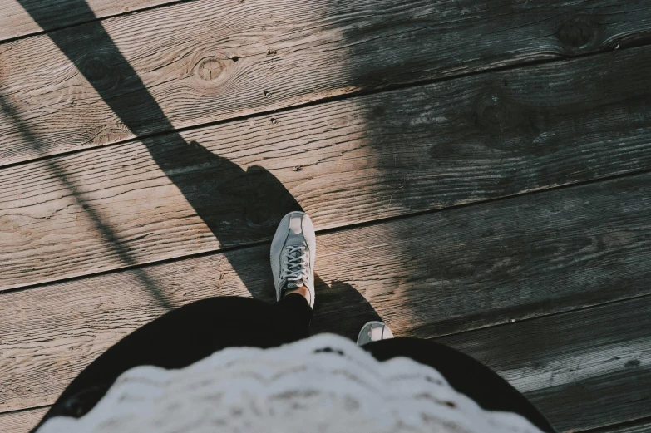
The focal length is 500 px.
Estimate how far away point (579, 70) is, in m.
1.231
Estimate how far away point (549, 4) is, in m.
1.233
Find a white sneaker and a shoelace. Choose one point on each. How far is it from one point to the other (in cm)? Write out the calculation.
White sneaker: at (293, 254), depth ~ 119.1 cm
Shoelace: at (296, 264), depth ~ 119.3 cm
Gap across the image ~ 2.5 cm
Depth gap = 119.3 - 119.1 = 0.2 cm
Total distance = sqrt(gap across the image**2 + depth gap**2) = sqrt(2.5**2 + 0.2**2) = 2.5 cm
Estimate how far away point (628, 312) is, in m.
1.242
